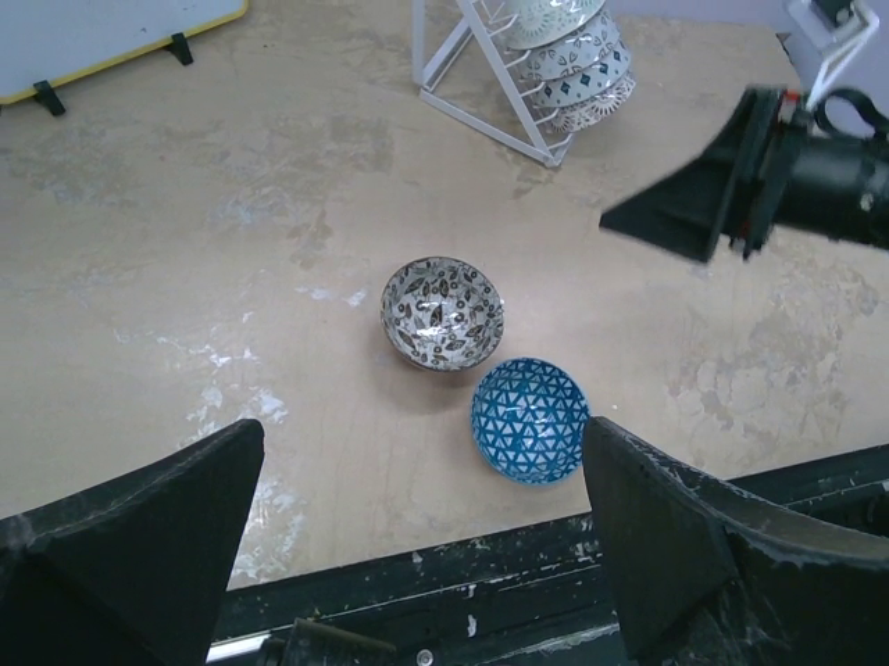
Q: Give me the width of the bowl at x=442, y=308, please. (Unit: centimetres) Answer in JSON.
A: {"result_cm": 11.6}
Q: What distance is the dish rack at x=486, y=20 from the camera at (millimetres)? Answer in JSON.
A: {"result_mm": 571}
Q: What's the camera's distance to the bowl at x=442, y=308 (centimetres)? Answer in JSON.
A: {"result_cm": 55.7}
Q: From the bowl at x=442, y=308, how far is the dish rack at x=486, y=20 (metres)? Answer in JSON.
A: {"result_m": 0.313}
